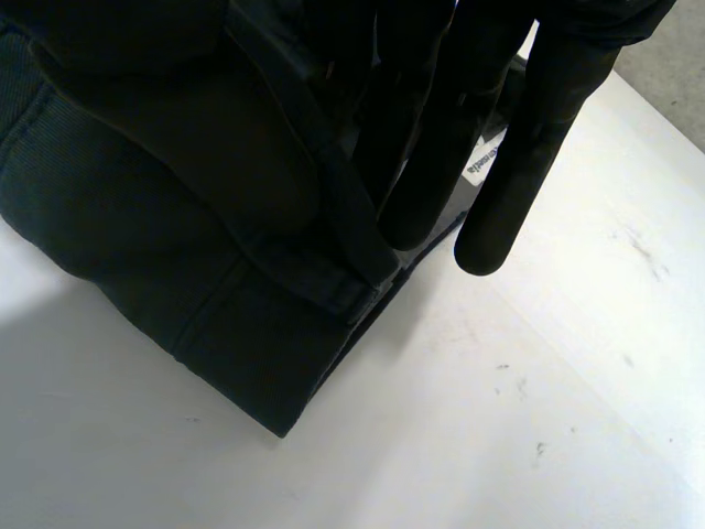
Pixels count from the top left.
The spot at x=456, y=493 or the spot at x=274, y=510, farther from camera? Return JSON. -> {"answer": "spot at x=456, y=493"}
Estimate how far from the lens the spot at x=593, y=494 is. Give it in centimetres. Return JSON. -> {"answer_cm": 17.5}
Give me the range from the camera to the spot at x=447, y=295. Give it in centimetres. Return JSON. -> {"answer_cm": 19.7}
